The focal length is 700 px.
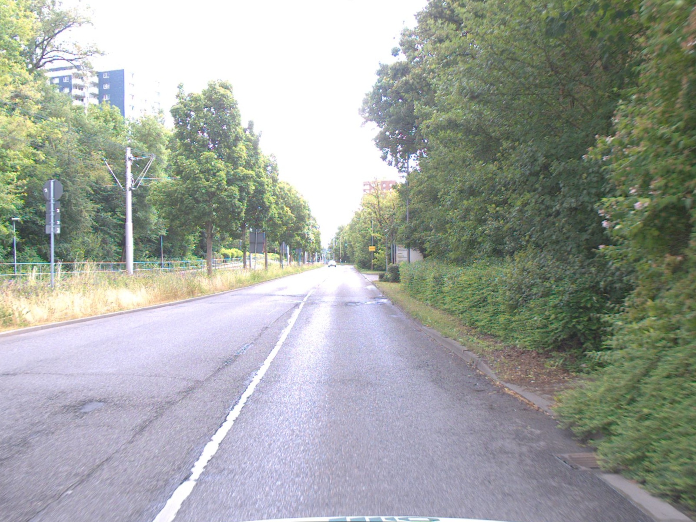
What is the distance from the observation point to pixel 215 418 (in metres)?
6.92

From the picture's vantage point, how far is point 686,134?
19.3 ft

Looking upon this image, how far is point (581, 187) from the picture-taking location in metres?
9.95

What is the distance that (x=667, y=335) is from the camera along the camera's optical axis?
5.91m

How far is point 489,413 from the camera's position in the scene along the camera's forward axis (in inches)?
288

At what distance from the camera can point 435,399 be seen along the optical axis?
26.2 ft

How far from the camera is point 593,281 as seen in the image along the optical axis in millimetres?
9487

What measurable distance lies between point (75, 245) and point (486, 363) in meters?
49.5

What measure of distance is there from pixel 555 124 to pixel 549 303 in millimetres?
4750

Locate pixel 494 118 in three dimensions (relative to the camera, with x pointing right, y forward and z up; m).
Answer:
(2.56, 12.21, 2.37)

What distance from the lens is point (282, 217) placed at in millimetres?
62855

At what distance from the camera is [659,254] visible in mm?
6319

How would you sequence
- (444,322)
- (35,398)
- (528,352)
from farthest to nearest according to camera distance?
(444,322)
(528,352)
(35,398)

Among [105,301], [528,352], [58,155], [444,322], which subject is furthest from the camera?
[58,155]

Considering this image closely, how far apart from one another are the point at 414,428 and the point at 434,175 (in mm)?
15761

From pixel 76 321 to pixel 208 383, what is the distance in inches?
330

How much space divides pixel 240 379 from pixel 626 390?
16.0 feet

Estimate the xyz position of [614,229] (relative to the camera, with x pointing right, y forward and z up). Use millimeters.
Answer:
(2286, 6031, 253)

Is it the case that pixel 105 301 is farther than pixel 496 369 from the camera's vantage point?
Yes

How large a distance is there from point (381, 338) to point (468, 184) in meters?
3.62

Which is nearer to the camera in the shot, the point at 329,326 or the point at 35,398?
the point at 35,398

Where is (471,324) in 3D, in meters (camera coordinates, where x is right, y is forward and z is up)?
(2.66, 15.16, -1.31)

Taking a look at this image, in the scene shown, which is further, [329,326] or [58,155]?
[58,155]
